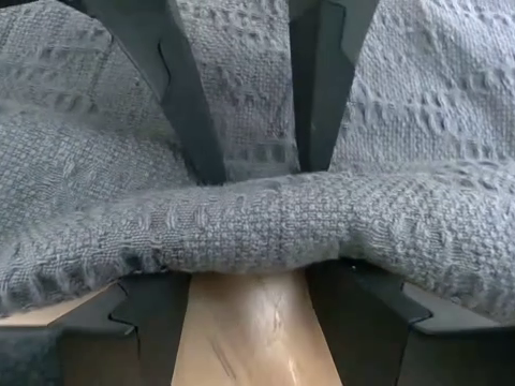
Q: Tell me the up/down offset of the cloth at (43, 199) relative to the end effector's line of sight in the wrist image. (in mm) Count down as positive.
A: -21
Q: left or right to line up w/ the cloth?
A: left
